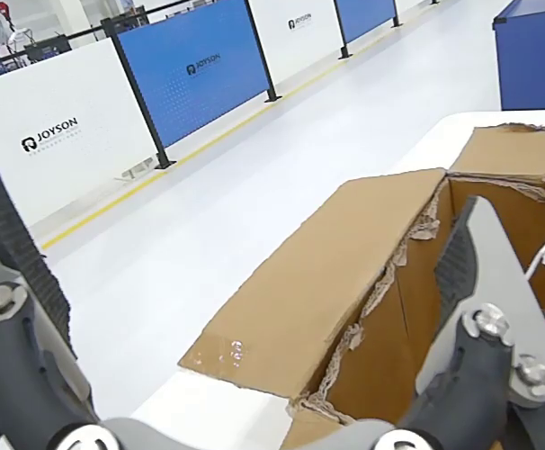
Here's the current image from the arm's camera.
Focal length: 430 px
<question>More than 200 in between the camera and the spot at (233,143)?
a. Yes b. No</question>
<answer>b. No</answer>
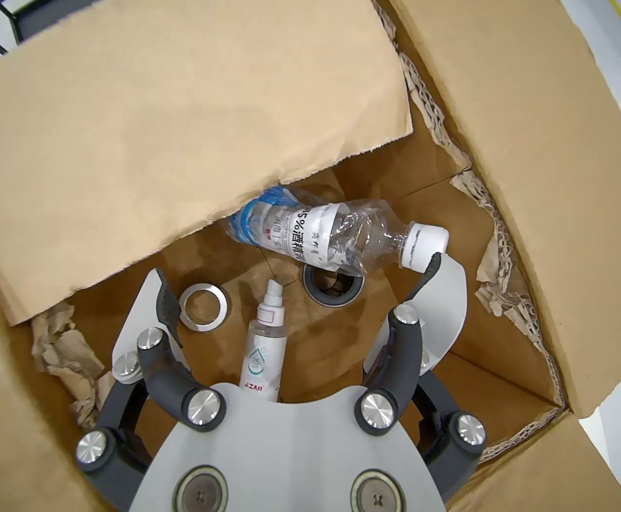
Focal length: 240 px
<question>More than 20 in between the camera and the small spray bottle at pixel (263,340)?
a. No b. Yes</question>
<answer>a. No</answer>
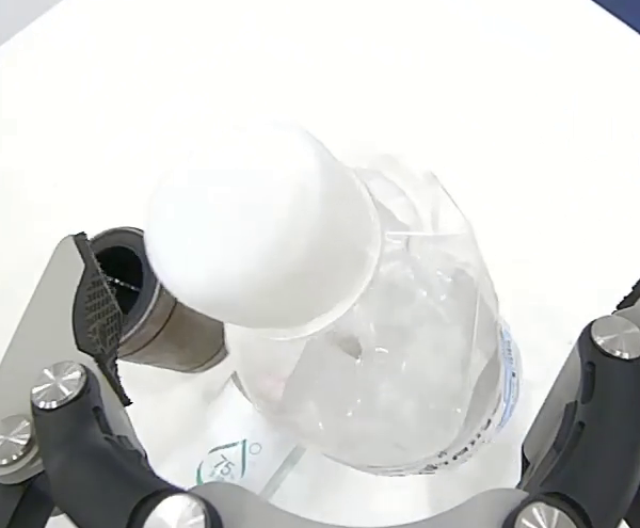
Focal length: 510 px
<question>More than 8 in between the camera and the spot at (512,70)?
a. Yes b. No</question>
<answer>a. Yes</answer>
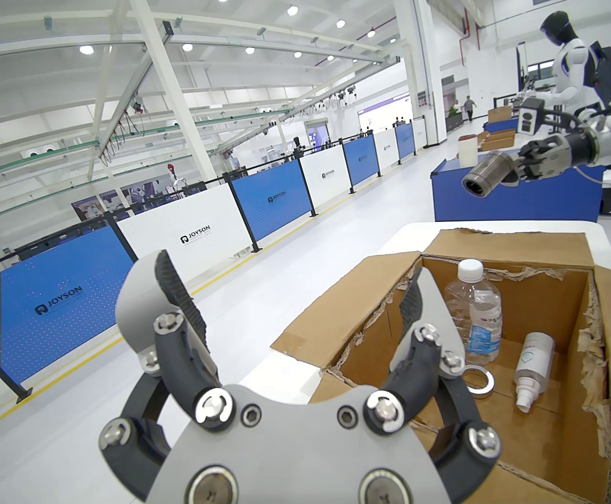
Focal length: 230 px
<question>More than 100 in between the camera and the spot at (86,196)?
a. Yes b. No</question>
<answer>a. Yes</answer>
